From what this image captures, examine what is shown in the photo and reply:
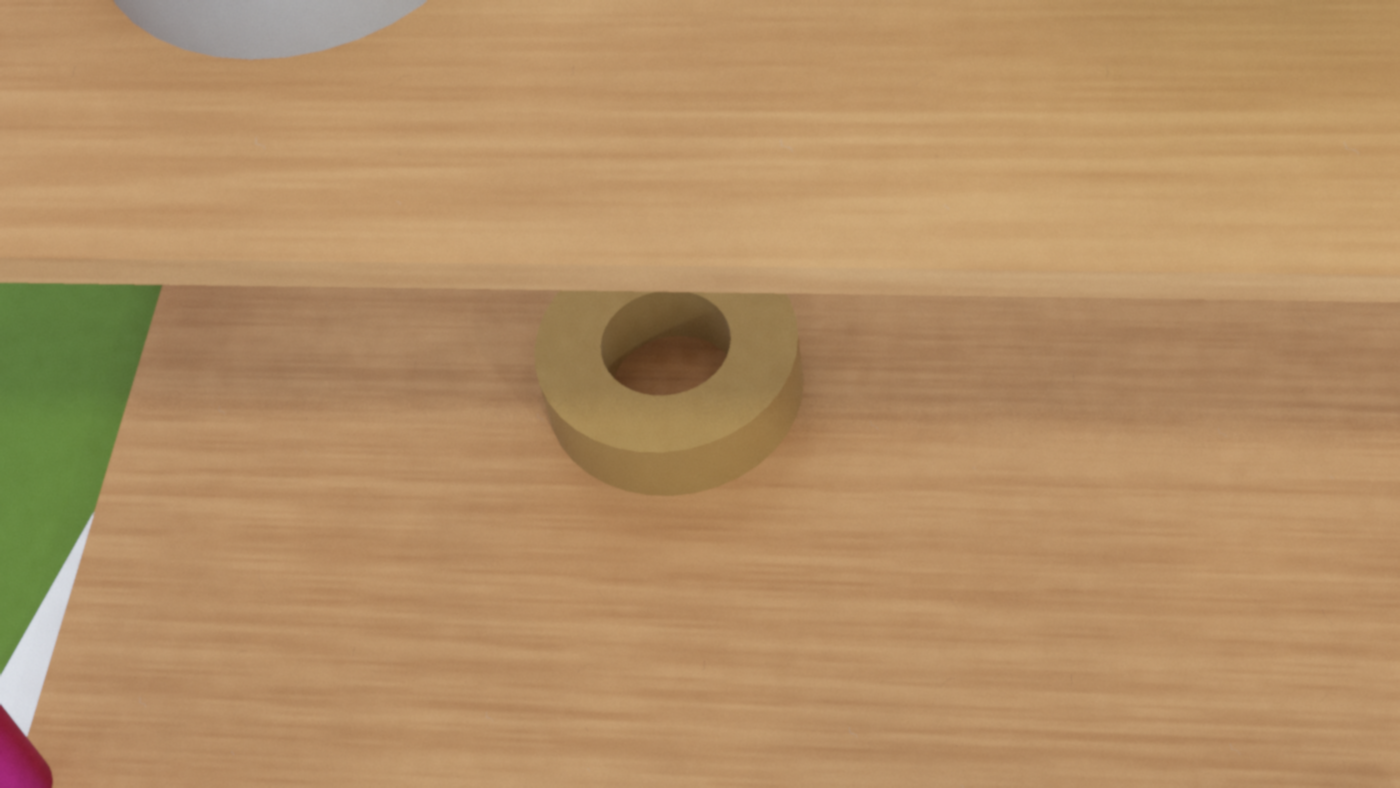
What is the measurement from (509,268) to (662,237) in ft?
0.08

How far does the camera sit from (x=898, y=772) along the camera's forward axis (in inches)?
19.39

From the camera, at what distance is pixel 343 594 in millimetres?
535

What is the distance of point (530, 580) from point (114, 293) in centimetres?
15.9

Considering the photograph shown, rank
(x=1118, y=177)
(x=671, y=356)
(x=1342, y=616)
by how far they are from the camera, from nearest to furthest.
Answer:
1. (x=1118, y=177)
2. (x=1342, y=616)
3. (x=671, y=356)

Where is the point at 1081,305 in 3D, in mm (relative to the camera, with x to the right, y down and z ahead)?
(96, -22, 561)

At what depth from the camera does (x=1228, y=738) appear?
489 millimetres

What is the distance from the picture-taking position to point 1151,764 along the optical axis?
1.599 ft

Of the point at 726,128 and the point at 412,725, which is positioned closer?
the point at 726,128

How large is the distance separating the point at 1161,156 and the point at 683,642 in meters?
0.22

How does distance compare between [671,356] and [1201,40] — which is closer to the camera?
[1201,40]

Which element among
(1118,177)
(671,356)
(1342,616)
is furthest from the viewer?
(671,356)

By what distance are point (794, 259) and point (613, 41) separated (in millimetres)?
55

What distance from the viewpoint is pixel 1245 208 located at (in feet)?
1.06

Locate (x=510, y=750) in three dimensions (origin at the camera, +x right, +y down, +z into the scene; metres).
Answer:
(-0.043, 0.081, 0.506)

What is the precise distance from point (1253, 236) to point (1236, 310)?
241mm

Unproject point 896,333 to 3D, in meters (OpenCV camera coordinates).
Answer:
(0.049, -0.015, 0.562)

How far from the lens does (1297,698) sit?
0.49 m

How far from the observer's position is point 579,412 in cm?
53.5

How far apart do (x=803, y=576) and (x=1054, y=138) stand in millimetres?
208

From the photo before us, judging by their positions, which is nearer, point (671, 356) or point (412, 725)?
point (412, 725)

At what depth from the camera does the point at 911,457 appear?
0.54 meters

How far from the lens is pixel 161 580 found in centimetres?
54.3
